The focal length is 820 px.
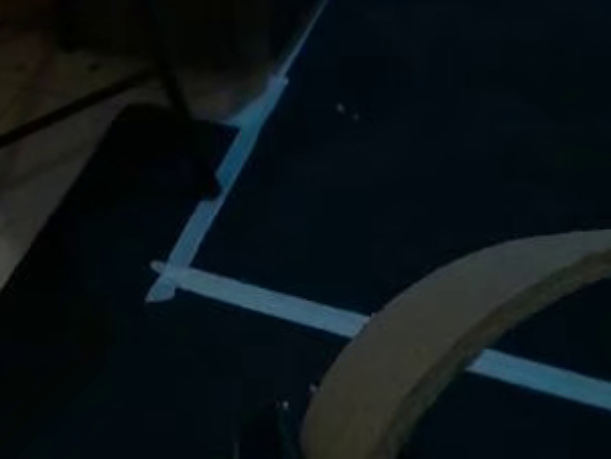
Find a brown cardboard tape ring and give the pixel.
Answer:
(567, 354)

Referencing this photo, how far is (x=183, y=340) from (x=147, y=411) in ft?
0.33

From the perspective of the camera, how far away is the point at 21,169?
45.00 inches

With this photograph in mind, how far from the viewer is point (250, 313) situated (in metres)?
0.97

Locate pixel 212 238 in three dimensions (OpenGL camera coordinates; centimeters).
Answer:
(-11.9, -1.2, -105.2)

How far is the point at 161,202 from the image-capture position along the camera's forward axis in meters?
1.09

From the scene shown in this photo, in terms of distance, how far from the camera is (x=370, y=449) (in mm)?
70

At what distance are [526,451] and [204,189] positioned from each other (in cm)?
52.6

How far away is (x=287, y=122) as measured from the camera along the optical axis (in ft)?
3.94

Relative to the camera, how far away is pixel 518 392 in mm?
899

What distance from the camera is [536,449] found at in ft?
2.80

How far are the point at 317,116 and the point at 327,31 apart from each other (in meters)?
0.20

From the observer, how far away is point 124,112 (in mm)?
1220

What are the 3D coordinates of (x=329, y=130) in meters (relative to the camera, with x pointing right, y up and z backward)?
(0.032, 0.137, -1.188)
